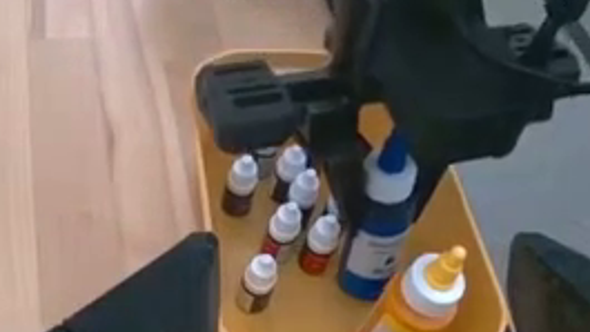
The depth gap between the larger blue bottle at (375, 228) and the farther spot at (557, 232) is 121.3 cm.
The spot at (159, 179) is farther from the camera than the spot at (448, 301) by 12.3 cm.
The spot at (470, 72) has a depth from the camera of 29.0 cm.
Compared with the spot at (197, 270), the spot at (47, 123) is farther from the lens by 37.2 cm.
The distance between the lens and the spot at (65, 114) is 47.7 cm.
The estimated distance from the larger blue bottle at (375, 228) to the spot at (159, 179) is 15.3 cm.
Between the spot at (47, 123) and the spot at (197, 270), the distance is 40.3 cm.
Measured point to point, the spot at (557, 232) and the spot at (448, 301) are 135.7 cm apart.
